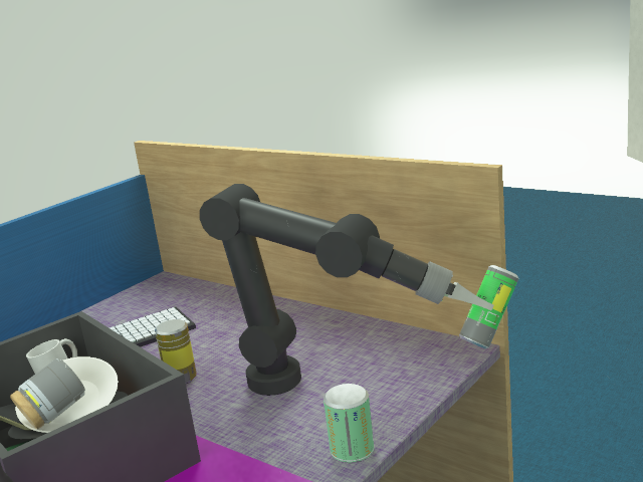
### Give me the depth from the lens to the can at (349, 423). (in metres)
Roughly 1.24 m.

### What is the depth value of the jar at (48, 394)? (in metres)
1.24 m from the camera.

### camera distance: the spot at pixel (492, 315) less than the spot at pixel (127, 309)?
yes

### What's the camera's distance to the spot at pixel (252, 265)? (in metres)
That's 1.44 m.

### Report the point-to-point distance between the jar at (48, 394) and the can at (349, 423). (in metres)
roughly 0.49 m

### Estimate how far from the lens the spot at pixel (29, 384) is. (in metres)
1.25 m from the camera.

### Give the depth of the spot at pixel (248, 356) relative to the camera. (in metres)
It's about 1.49 m away.

